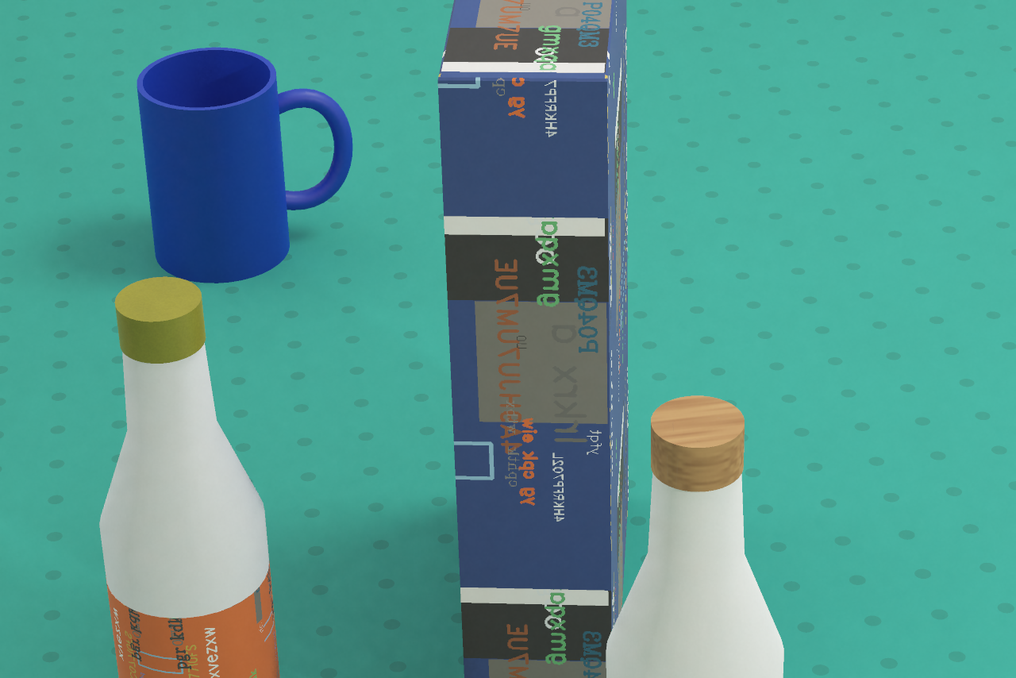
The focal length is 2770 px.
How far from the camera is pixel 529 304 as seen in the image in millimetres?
985

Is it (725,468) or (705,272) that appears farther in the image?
(705,272)

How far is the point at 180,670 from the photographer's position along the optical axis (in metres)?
1.008

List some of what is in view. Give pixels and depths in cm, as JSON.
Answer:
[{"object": "bottle", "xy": [182, 508], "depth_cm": 97.9}]

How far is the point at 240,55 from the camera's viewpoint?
1.420 m

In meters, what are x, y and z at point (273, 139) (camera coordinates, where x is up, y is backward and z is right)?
(0.101, -1.399, -0.119)

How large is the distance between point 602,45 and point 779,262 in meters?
0.480

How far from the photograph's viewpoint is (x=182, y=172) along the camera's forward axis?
138.7cm

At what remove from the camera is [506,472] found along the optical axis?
1.024 metres

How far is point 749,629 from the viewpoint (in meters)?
0.911

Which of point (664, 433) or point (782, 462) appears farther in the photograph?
point (782, 462)

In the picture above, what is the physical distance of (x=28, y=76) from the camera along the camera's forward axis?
63.97 inches

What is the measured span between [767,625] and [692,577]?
3.9 cm

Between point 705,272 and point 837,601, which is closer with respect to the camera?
point 837,601

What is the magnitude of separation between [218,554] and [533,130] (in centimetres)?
18.9

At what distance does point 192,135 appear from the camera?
4.506 feet

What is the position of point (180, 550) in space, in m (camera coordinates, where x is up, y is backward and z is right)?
(-0.075, -0.982, -0.116)

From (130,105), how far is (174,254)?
0.658 feet
